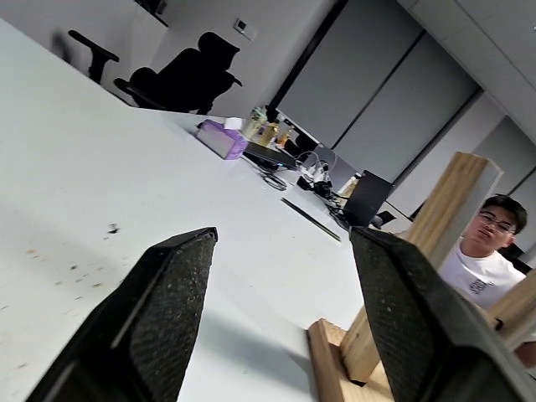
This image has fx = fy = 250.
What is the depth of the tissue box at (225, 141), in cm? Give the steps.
Physical size ≈ 11.9 cm
Opposite edges: (201, 126), (242, 152)
Size in the image = sqrt((242 - 201)^2 + (152 - 126)^2) = 49 px
Distance = focal length * physical size / size in the image = 250 * 11.9 / 49 = 60.7 cm
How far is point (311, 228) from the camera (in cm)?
64.3
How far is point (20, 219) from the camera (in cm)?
16.7
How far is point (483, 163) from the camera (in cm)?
16.7
